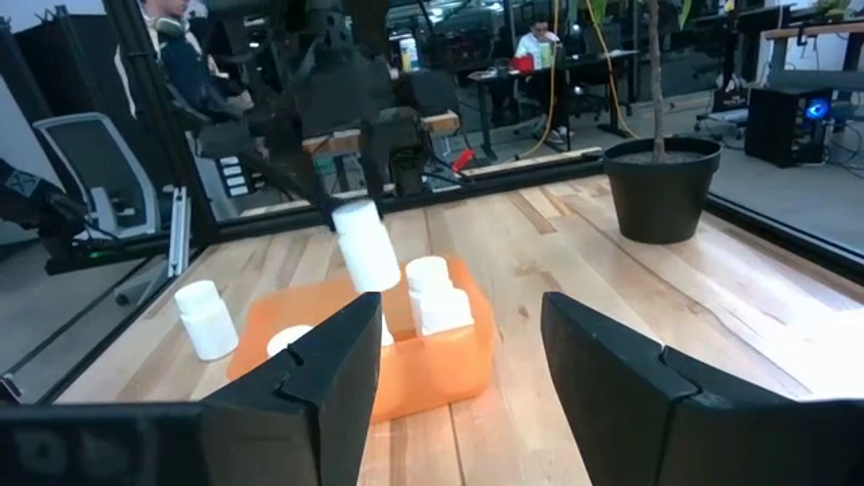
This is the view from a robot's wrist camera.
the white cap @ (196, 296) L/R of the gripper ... Left
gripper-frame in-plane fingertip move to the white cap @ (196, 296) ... Left 23.0 cm and down 13.8 cm
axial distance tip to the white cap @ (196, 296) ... 27.5 cm
